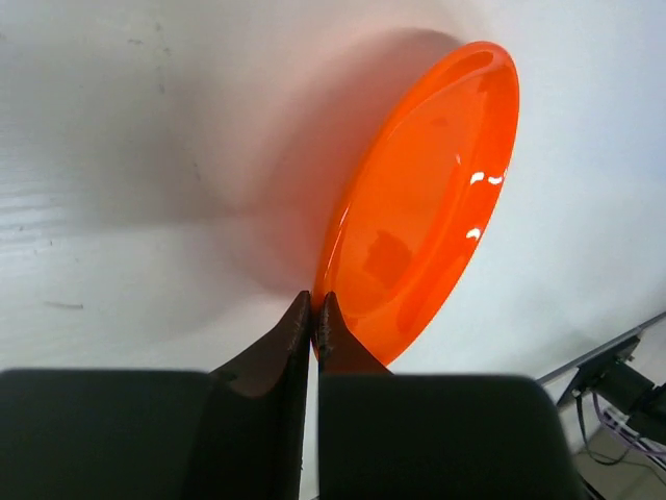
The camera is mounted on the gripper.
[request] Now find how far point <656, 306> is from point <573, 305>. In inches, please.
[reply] approx. 13.1 inches
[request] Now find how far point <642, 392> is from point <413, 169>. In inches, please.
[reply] approx. 23.6 inches
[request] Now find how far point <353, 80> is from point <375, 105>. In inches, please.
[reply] approx. 0.6 inches
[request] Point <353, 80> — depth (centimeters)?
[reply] approx. 16.0 centimeters
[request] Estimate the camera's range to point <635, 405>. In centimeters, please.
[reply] approx. 57.3 centimeters
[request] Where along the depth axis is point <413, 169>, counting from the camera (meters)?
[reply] approx. 0.194 meters
